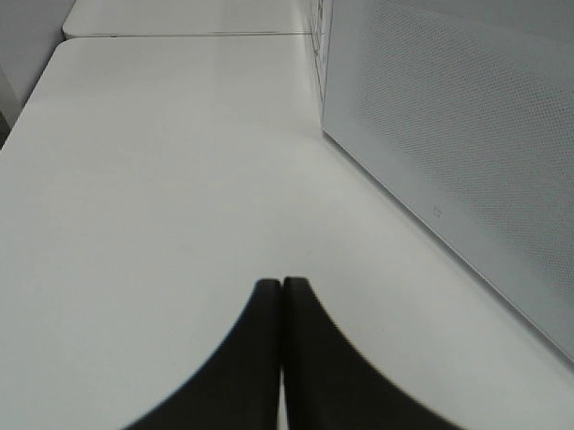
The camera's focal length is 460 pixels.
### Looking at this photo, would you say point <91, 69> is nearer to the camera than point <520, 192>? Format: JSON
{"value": false}

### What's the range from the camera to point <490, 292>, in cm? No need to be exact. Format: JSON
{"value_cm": 41}

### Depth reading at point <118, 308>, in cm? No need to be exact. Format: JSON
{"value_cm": 39}

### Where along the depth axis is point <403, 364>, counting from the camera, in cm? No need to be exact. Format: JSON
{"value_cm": 37}

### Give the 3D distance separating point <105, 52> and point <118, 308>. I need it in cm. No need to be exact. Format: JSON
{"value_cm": 42}

